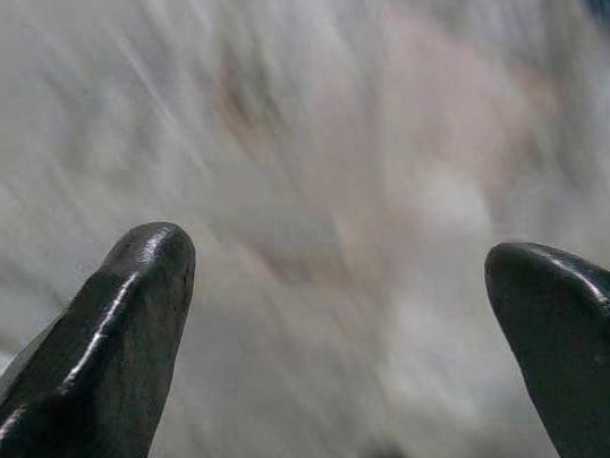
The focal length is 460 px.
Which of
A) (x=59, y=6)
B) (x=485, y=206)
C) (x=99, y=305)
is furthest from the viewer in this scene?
(x=59, y=6)

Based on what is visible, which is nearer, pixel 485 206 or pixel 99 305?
pixel 99 305

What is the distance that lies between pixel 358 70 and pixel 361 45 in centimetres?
4.9

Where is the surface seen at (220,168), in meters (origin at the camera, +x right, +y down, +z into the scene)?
(-0.148, -0.107, 0.812)

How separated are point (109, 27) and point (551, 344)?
1037 millimetres

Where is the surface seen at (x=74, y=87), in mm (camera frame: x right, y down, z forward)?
(-454, -278, 907)

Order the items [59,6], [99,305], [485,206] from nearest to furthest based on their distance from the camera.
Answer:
1. [99,305]
2. [485,206]
3. [59,6]

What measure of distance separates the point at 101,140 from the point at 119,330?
0.900 metres

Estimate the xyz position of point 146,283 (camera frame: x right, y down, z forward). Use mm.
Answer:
(-25, 9, 75)

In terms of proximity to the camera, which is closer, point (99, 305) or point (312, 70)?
point (99, 305)

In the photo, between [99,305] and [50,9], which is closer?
[99,305]

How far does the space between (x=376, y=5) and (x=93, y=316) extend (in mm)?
879

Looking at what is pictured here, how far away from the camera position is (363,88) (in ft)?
2.598

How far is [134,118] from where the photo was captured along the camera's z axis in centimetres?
86.6

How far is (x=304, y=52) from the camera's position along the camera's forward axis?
32.36 inches

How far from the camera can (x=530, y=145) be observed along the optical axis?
75.7cm

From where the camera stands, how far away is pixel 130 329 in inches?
2.69

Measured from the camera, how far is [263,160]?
797 millimetres

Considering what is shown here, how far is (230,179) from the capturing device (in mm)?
804

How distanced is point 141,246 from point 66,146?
0.919 metres

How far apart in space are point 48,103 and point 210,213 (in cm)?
42.5

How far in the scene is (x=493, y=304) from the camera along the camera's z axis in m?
0.101

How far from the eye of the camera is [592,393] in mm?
69
